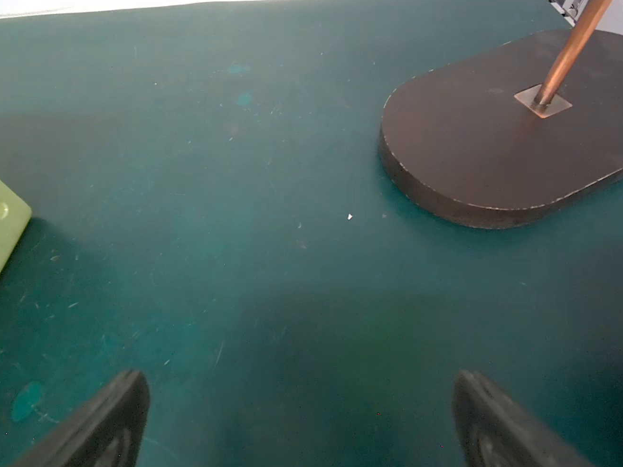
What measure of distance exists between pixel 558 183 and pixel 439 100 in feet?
0.29

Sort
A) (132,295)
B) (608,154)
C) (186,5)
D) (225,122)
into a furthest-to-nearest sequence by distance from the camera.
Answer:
(186,5)
(225,122)
(608,154)
(132,295)

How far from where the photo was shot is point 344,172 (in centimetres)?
22.0

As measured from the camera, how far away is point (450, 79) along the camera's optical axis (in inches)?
9.40

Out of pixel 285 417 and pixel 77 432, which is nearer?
pixel 77 432

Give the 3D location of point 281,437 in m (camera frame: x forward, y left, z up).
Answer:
(0.143, 0.013, -0.081)

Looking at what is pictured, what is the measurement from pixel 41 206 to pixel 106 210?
0.05m

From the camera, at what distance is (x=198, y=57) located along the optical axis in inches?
11.73

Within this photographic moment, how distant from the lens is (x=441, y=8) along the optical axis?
0.34m

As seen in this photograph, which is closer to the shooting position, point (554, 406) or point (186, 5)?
point (554, 406)

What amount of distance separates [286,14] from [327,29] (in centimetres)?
6.0

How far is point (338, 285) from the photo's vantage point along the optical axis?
0.585 ft

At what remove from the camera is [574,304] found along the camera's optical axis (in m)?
0.17

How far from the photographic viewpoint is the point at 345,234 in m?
0.20

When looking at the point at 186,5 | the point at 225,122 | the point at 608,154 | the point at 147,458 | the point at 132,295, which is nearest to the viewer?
the point at 147,458

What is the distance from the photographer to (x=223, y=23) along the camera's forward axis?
1.096 feet

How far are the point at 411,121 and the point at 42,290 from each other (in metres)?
0.25

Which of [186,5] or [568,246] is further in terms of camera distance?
[186,5]

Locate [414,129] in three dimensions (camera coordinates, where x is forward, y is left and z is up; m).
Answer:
(0.213, -0.068, 0.065)

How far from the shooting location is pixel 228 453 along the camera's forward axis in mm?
140

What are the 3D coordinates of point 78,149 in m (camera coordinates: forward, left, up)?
(0.235, 0.182, 0.061)

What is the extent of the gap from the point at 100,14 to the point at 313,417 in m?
0.47

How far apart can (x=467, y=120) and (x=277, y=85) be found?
153mm
